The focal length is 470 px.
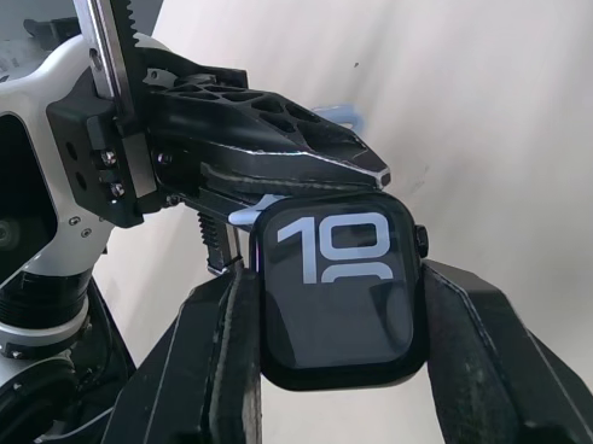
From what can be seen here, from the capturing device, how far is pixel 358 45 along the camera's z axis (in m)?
0.26

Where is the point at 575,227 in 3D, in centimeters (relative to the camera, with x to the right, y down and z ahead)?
(8.8, 0.2, 15.1)

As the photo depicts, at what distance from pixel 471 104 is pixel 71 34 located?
15.5cm

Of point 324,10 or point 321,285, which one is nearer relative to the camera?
point 321,285

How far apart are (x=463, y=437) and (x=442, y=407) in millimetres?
11

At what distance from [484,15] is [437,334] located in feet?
0.54

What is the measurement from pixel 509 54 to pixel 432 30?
4.6 cm

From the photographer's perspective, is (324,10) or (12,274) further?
(324,10)

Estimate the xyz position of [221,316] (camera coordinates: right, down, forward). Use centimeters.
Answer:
(-1.2, 1.5, 7.7)

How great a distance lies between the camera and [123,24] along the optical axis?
0.12 m

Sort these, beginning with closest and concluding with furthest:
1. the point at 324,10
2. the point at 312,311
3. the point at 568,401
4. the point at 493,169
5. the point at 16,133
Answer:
the point at 568,401 < the point at 312,311 < the point at 16,133 < the point at 493,169 < the point at 324,10

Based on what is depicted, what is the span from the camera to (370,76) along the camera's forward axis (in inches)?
9.77

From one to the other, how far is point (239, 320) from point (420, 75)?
0.18 meters

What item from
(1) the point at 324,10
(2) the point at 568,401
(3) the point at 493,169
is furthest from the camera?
(1) the point at 324,10

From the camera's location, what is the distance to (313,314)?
0.297 ft

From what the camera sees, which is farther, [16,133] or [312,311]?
[16,133]

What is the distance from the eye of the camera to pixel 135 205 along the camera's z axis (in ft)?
0.43

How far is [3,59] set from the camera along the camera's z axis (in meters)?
0.18

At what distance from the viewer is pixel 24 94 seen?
12.8 centimetres

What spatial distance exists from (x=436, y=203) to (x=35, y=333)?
222 millimetres

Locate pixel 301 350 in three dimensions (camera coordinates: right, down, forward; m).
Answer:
(0.001, 0.024, 0.088)

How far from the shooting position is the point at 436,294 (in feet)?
0.29

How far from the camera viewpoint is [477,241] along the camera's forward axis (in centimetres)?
17.6
